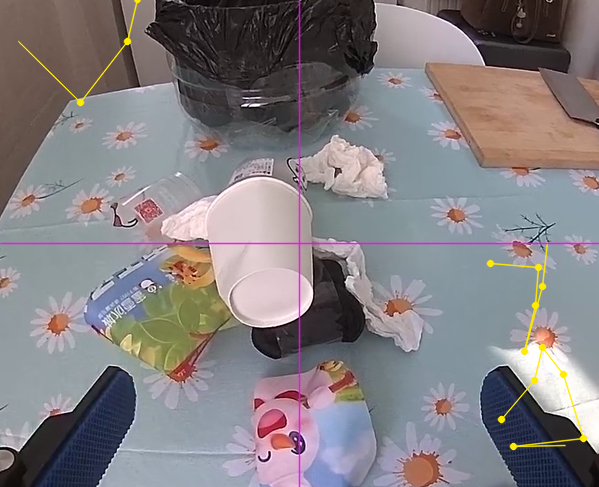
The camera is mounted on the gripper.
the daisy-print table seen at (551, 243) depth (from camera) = 0.391 m.
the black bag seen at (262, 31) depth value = 0.363 m.
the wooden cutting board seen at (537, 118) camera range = 0.521 m.
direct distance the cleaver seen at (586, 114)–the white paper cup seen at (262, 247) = 0.557 m.
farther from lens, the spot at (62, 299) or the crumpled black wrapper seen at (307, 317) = The spot at (62, 299).
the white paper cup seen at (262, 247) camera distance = 0.260 m.
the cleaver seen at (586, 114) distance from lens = 0.520 m.
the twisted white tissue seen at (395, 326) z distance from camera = 0.318 m.
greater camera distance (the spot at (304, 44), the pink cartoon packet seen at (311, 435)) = The spot at (304, 44).
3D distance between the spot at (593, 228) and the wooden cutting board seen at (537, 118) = 0.198 m.
